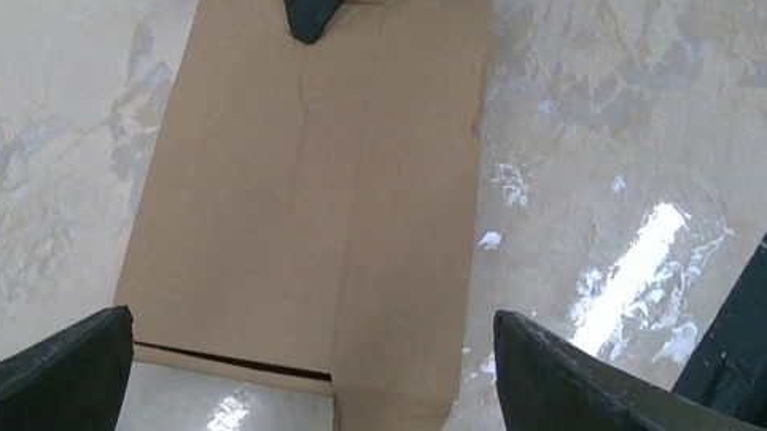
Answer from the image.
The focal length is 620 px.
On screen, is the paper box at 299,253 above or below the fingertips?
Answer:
In the image, the paper box at 299,253 is above the fingertips.
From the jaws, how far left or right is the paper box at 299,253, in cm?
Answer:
Looks like 1.0 cm left.
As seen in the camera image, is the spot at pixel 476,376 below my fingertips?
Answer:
Yes.
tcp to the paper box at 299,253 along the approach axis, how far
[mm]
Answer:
That'd be 88 mm.
